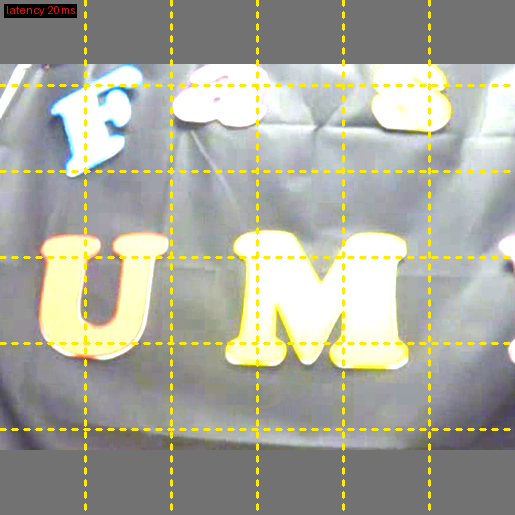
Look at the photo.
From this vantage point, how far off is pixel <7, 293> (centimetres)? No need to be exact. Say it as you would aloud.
Ninety-seven centimetres.
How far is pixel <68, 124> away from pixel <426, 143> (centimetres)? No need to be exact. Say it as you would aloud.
Ninety-eight centimetres.
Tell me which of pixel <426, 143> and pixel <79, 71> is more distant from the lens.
Pixel <79, 71>.
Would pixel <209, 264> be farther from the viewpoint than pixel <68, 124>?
No.
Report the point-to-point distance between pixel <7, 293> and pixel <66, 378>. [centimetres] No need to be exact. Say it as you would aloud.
Thirty-one centimetres.
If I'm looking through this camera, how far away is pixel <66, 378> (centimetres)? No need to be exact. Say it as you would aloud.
Eighty-six centimetres.
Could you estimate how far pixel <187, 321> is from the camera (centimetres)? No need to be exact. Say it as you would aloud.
Eighty-five centimetres.
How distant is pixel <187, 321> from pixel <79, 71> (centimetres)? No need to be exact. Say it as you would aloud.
One hundred eight centimetres.
